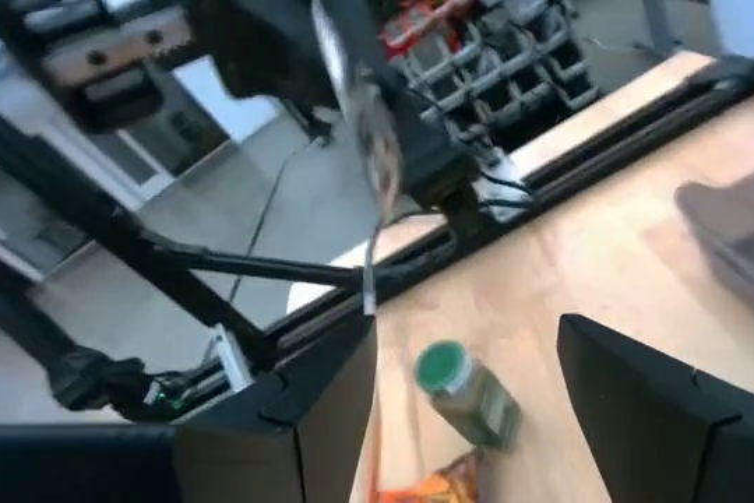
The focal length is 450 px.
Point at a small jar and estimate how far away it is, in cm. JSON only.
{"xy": [471, 398], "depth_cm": 33.9}
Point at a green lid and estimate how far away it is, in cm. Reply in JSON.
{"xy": [443, 365], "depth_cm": 34.1}
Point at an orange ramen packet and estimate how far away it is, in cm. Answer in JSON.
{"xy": [455, 479], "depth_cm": 37.7}
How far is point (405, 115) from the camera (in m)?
0.529
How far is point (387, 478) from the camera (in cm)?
42.6
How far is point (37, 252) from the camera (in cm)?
463.9
